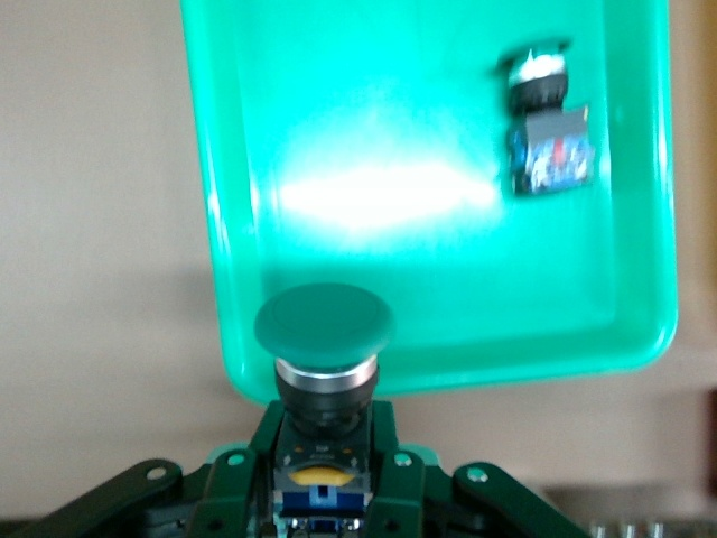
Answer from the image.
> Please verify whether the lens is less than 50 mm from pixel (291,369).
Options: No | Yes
No
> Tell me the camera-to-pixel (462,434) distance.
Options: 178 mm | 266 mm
266 mm
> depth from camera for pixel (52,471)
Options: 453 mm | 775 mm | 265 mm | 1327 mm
265 mm
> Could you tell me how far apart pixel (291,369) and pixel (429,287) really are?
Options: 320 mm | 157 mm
157 mm
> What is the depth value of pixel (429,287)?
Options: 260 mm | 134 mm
260 mm
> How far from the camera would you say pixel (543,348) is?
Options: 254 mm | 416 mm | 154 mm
254 mm
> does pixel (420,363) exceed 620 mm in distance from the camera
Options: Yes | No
No
